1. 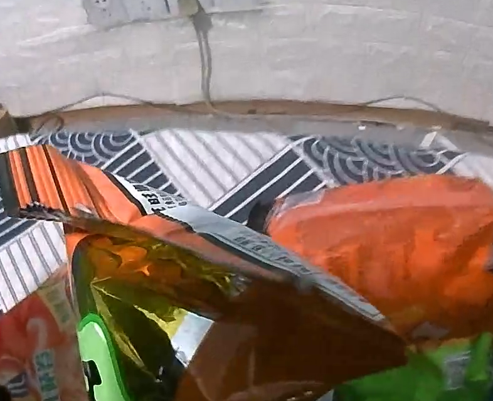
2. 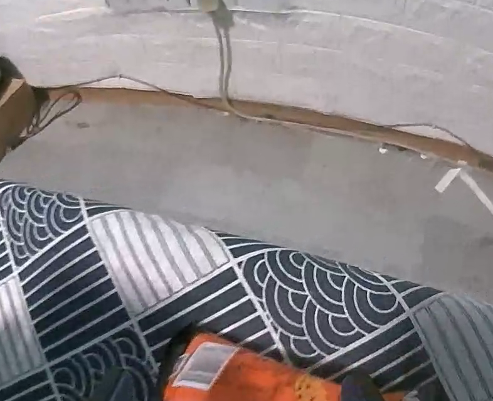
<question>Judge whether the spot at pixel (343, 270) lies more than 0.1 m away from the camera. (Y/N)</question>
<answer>Y</answer>
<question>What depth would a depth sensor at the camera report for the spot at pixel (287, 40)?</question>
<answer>Depth: 0.639 m.</answer>
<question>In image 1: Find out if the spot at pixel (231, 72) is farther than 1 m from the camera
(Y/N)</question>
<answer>N</answer>
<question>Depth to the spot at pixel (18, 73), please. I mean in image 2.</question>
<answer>0.892 m, roughly.</answer>
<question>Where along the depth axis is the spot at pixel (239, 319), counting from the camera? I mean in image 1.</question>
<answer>The depth is 0.078 m.</answer>
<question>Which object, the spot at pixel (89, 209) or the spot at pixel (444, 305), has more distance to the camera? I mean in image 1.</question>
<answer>The spot at pixel (444, 305), I'd say.</answer>
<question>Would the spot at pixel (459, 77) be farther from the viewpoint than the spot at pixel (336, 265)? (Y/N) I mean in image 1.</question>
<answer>Y</answer>
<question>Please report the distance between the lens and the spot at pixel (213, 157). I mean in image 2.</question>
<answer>Somewhere near 0.768 m.</answer>
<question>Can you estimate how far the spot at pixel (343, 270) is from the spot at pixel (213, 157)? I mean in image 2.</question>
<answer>0.579 m or so.</answer>
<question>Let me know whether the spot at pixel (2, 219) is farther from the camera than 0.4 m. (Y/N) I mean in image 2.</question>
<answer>N</answer>
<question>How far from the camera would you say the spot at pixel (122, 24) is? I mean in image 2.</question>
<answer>Roughly 0.700 m.</answer>
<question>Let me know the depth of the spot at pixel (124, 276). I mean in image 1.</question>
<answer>The camera is 0.079 m from the spot at pixel (124, 276).</answer>
